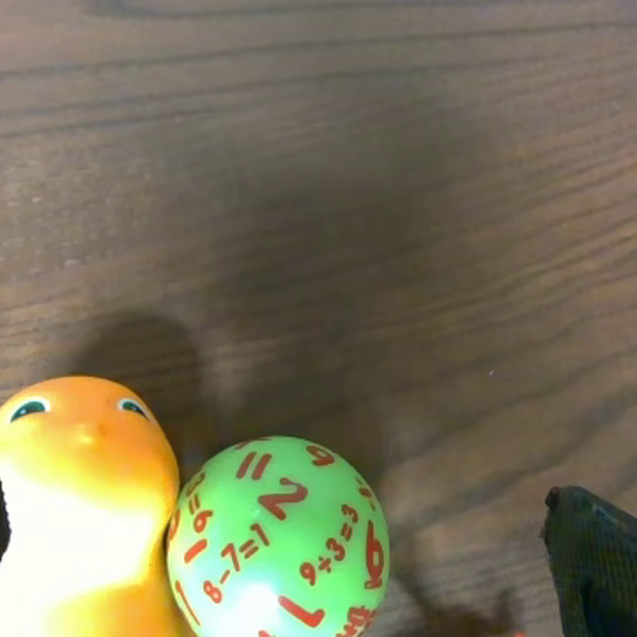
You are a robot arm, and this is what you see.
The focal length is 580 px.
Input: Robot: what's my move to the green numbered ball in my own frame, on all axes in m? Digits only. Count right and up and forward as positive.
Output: (0.002, -0.041, 0.037)
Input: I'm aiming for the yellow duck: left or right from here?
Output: left
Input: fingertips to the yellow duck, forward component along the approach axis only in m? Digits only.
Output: 0.052
